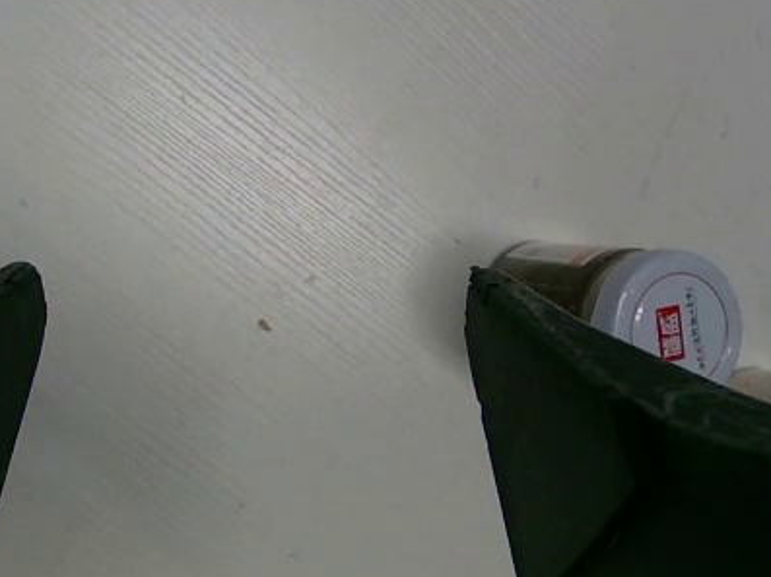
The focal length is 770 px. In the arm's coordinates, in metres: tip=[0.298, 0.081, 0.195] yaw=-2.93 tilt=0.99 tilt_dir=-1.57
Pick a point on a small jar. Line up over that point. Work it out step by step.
Small jar: at (667, 302)
Spot straight below the gripper: (139, 267)
Gap right in the image ~ 0.183 m
Gap up in the image ~ -0.012 m
Image right, in the arm's axes = (cos(yaw), sin(yaw)) = (cos(-2.93), sin(-2.93)) = (-0.978, -0.210)
Image up, in the arm's axes = (-sin(yaw), cos(yaw)) = (0.210, -0.978)
Move = gap right * image right + gap up * image up = 0.183 * (-0.978, -0.210) + (-0.012) * (0.210, -0.978) = (-0.181, -0.027) m
New position = tip + move = (0.298, 0.081) + (-0.181, -0.027) = (0.117, 0.054) m
Length of the move = sqrt((-0.181)**2 + (-0.027)**2) = 0.183 m
Lined up before the move (within 0.02 m)? 0.183 >= 0.02, so no
